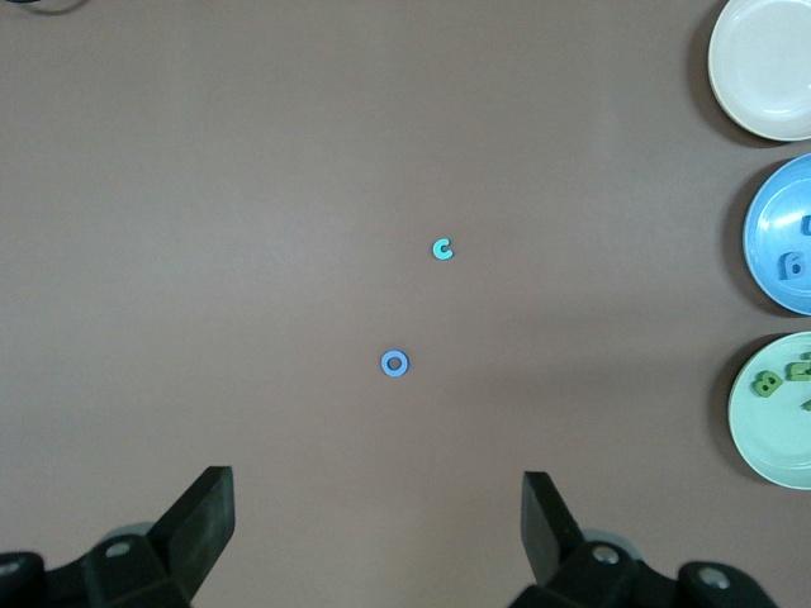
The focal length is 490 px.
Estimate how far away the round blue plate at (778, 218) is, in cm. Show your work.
Actual size ≈ 15.9 cm
Edge pixels: (777, 170), (777, 302)
Size in pixels = 302 - 170 = 132 px
Depth = focal length × actual size / size in pixels = 490 × 15.9 / 132 = 59.0 cm
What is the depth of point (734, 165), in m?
0.600
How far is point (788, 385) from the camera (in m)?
0.615
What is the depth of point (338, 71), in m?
0.596
